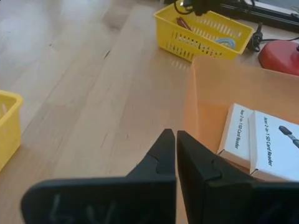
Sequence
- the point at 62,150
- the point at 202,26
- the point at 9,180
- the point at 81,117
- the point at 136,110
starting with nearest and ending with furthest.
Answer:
the point at 9,180 → the point at 62,150 → the point at 81,117 → the point at 136,110 → the point at 202,26

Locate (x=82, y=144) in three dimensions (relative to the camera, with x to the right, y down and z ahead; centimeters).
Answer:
(-7.0, 3.4, 21.8)

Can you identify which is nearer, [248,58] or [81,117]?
[81,117]

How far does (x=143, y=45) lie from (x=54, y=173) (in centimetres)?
26.2

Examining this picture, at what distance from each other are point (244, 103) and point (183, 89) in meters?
0.089

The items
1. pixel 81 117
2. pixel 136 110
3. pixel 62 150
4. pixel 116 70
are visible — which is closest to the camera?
pixel 62 150

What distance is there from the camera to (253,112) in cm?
25.0

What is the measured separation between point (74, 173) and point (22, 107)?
106 millimetres

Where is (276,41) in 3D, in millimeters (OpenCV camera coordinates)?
(266, -147, 409)

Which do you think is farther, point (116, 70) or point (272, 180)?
point (116, 70)

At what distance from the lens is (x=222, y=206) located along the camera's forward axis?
0.169 ft

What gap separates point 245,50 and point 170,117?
0.901 ft

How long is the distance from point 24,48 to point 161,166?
0.326 m

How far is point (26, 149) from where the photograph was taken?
205 millimetres

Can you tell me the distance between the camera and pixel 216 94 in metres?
0.279

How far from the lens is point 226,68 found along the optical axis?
10.06 inches

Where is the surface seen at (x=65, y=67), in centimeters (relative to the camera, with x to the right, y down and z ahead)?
(-11.9, -6.5, 29.6)

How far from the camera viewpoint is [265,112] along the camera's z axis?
28.8 centimetres

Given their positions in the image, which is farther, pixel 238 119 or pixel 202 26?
pixel 202 26

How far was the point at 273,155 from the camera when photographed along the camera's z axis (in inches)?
8.00

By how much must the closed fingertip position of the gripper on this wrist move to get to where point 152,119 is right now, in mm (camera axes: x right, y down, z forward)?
(-12, -9, 148)

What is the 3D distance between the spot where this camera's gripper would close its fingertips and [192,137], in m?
0.014

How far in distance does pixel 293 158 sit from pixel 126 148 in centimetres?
17.6

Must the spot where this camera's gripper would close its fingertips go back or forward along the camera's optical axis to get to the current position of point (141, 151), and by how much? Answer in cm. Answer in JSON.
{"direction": "forward", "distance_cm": 11.5}

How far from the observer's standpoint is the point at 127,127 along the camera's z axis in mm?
242

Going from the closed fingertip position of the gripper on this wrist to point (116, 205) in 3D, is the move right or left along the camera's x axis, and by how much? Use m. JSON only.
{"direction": "left", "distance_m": 0.022}

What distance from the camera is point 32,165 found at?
194mm
